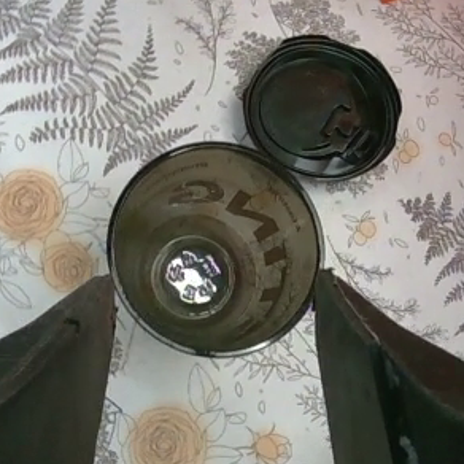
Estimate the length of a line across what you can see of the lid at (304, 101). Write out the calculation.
Actual size ≈ 8.8 cm
Edge pixels: (251, 81), (394, 135)
Apparent size = sqrt((394 - 251)^2 + (135 - 81)^2) = 153 px
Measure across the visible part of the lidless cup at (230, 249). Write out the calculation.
Actual size ≈ 8.7 cm
Edge pixels: (108, 249), (321, 249)
Apparent size = 321 - 108 = 213 px
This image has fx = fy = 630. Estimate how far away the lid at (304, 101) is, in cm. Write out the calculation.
Depth = focal length * actual size / apparent size = 630 * 8.8 / 153 = 36.2 cm
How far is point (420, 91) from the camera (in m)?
0.39
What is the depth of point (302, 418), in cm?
33.3
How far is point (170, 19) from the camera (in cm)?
37.8
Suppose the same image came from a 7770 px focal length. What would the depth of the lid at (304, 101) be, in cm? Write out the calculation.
Depth = focal length * actual size / apparent size = 7770 * 8.8 / 153 = 446.9 cm
